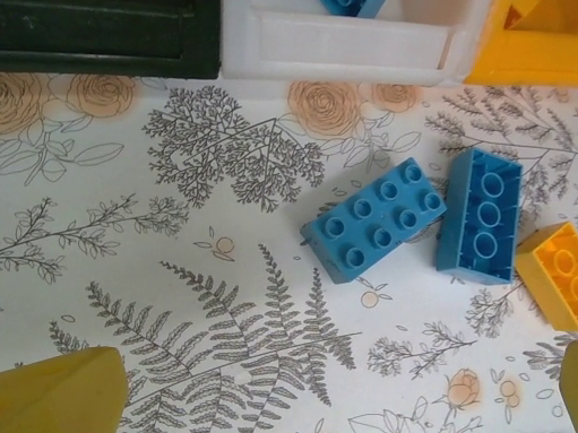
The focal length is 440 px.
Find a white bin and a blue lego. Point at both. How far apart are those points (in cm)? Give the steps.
White bin: pixel (281, 35), depth ≈ 18.6 cm
Blue lego: pixel (356, 233), depth ≈ 20.0 cm
Difference across the image ≈ 9.1 cm
Depth difference = 20.0 − 18.6 = 1.4 cm
Straight-line distance = √(difference across the image² + depth difference²) = √(9.1² + 1.4²) = 9.2 cm
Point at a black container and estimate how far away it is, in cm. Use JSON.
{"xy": [143, 18], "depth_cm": 16.8}
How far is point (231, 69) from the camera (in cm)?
18.6
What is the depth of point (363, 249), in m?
0.20
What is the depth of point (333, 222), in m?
0.20
